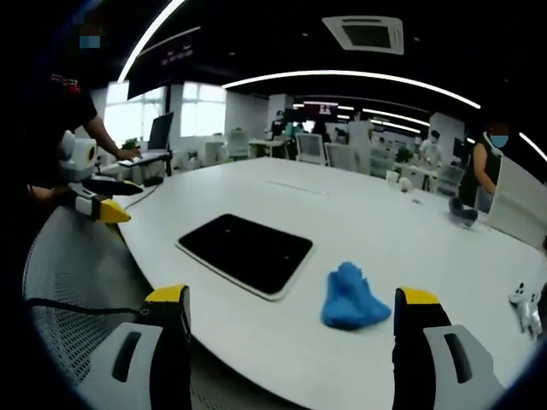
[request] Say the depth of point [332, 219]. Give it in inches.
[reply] Looks like 17.6 in.
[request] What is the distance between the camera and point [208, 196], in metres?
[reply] I'd estimate 0.534 m.
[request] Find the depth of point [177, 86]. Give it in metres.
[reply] 3.590 m, roughly.
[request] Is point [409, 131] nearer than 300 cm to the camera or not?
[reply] Nope
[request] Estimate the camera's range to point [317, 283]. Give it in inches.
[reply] 9.6 in, roughly.
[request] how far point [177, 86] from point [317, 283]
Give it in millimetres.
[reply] Roughly 5894 mm.
